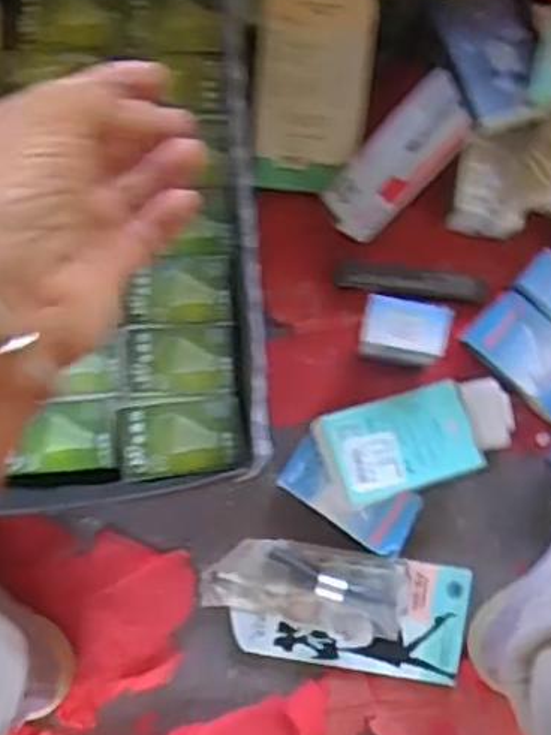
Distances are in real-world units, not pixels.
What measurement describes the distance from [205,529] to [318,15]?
1.329 feet

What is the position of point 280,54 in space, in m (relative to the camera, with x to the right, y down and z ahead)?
(0.005, -0.241, 0.684)

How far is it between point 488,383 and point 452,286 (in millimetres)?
85

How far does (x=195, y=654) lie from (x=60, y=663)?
0.335 ft

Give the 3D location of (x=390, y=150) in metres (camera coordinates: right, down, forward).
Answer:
(0.087, -0.164, 0.665)

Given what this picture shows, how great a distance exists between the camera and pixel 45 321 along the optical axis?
0.25 metres

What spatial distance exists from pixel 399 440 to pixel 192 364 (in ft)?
0.54

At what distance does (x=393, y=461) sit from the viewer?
0.62m

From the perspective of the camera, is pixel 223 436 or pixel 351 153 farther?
pixel 351 153

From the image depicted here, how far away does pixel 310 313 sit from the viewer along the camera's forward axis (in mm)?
708

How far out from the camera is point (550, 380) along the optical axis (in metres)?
0.67

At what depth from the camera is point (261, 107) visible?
693 mm

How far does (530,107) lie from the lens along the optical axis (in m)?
0.61

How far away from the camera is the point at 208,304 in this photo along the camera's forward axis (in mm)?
657

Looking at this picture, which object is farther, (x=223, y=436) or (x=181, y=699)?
(x=181, y=699)

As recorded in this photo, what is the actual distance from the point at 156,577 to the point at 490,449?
0.29 m

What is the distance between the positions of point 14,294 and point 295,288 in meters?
0.47

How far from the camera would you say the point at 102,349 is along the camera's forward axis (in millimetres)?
657

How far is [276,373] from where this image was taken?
0.71m

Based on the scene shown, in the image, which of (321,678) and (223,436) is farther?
(321,678)

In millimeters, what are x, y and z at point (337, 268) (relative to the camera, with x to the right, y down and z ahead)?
(50, -79, 702)
